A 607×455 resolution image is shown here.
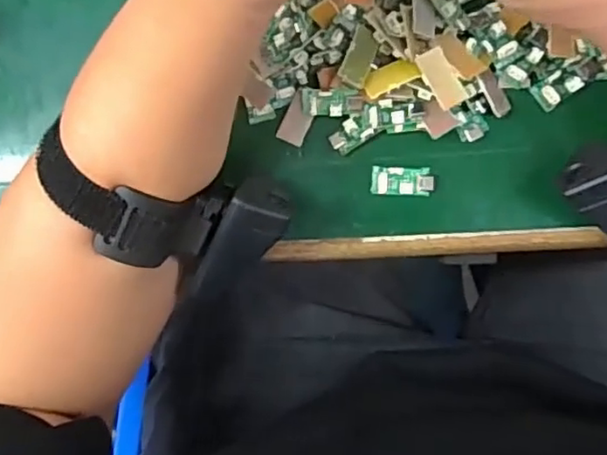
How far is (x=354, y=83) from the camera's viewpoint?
12.38 inches

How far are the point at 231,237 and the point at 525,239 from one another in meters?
0.160

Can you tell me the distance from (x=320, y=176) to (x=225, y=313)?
0.462 feet

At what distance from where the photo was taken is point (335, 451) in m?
0.343

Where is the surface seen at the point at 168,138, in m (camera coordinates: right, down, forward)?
(-0.055, -0.036, 0.244)

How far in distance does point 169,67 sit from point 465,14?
0.170m

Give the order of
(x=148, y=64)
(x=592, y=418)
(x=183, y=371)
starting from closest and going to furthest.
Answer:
(x=148, y=64), (x=592, y=418), (x=183, y=371)

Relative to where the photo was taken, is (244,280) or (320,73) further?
(244,280)

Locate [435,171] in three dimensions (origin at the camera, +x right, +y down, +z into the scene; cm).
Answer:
(6.9, -3.0, 33.6)

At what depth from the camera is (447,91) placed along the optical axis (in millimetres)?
316

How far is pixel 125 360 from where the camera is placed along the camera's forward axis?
331 mm

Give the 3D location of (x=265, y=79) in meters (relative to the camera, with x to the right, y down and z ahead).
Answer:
(-0.022, -0.081, 0.336)

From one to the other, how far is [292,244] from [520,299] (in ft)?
0.851

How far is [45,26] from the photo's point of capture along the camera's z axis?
351 millimetres

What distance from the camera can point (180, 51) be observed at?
23.2 cm

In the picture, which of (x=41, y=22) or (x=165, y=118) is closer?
(x=165, y=118)

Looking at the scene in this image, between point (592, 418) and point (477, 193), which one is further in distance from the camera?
point (592, 418)

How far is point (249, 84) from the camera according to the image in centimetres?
33.6

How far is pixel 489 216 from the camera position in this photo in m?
0.334

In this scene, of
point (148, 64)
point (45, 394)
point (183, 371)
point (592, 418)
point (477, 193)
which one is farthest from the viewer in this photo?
point (183, 371)

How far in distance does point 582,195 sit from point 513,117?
6.1cm

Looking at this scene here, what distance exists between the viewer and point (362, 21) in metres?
0.317

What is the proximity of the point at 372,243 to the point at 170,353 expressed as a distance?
0.669 ft
